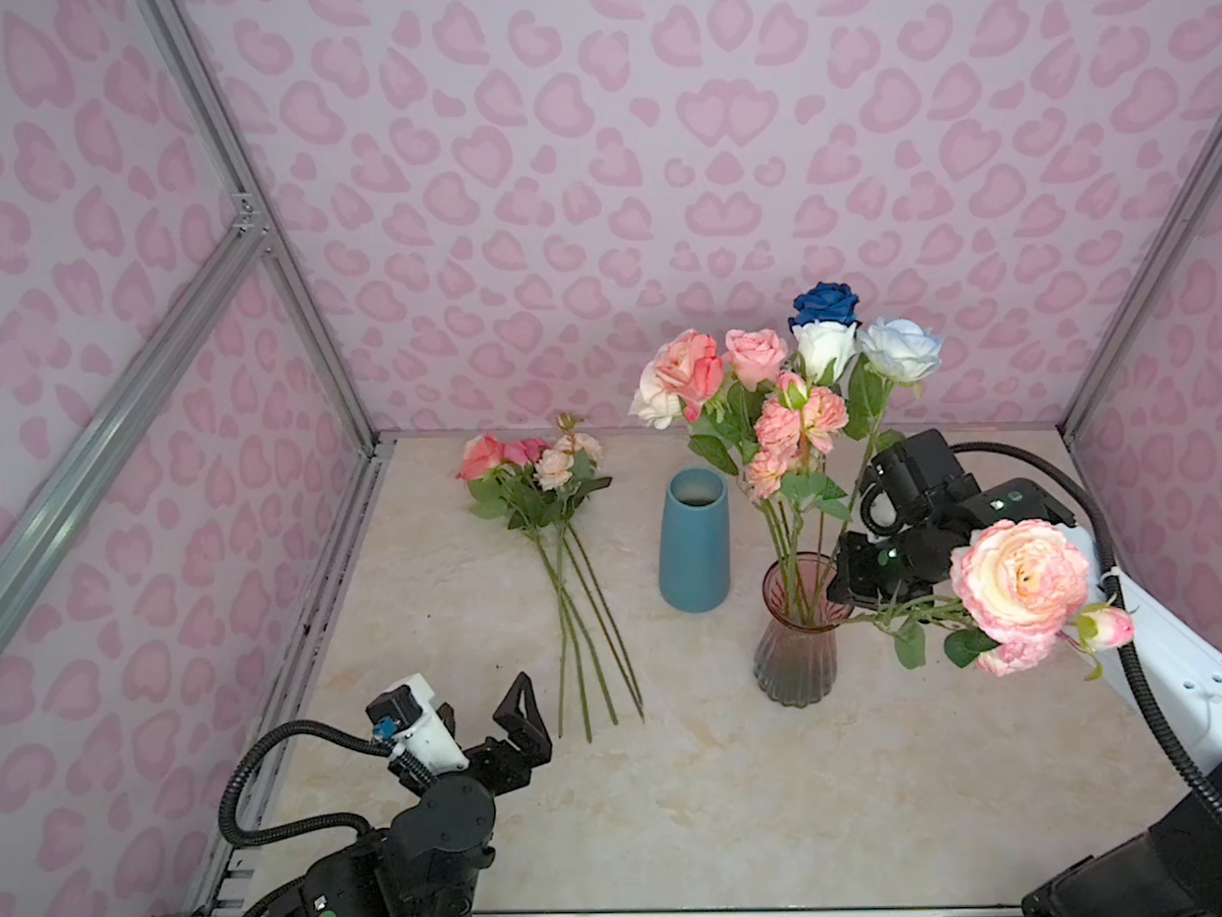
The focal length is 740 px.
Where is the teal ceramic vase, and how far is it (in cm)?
(694, 547), 93.3 cm
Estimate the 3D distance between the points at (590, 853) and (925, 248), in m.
0.88
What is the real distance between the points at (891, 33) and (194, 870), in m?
1.23
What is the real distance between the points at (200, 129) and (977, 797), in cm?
118.4
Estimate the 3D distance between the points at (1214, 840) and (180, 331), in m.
1.00
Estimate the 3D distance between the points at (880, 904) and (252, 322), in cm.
103.7
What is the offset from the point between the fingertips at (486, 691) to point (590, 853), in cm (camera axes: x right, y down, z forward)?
9.3, 20.3, 8.5
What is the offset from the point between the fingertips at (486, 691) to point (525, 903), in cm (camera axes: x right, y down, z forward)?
2.6, 24.4, 5.7
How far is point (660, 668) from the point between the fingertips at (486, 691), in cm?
28.5
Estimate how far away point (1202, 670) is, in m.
0.46
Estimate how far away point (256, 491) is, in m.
0.99
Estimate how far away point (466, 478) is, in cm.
108.9
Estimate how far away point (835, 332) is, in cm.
66.7
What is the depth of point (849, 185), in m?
0.95
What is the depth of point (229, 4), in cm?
79.2
